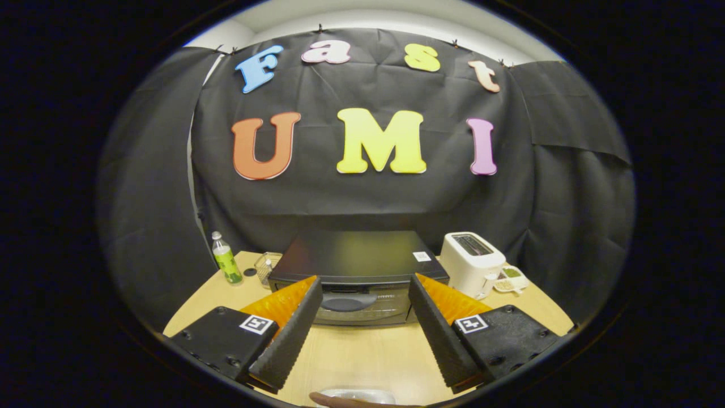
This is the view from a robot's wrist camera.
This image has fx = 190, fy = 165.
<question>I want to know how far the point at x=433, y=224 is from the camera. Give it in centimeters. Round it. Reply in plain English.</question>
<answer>Along the camera's viewing axis, the point at x=433, y=224 is 71 cm out.</answer>
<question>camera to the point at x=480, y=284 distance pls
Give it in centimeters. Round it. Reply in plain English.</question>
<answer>The estimated depth of the point at x=480, y=284 from the camera is 37 cm.</answer>
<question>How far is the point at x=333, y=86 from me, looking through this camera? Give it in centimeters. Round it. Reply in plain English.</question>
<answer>In this image, the depth of the point at x=333, y=86 is roughly 59 cm.</answer>
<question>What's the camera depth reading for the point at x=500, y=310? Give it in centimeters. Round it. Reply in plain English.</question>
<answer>The point at x=500, y=310 appears at a camera distance of 6 cm.</answer>
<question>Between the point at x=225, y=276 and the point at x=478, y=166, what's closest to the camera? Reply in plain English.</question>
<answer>Checking the point at x=225, y=276 against the point at x=478, y=166, the one with less depth is the point at x=225, y=276.</answer>
